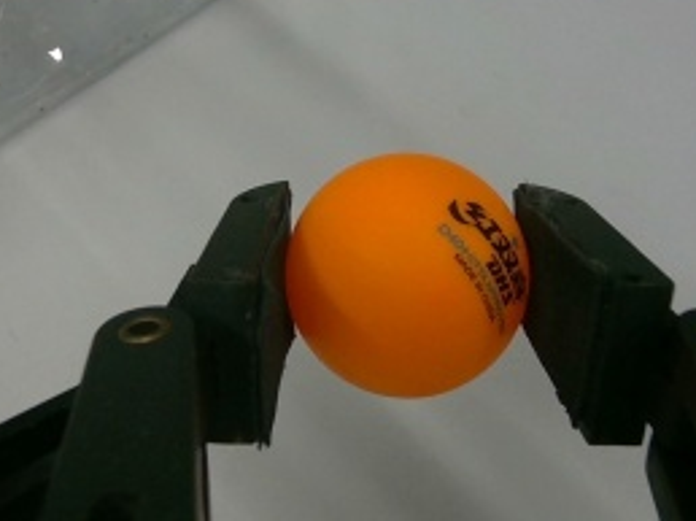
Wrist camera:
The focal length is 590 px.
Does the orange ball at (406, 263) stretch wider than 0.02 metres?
yes
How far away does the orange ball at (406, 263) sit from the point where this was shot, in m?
approximately 0.071 metres
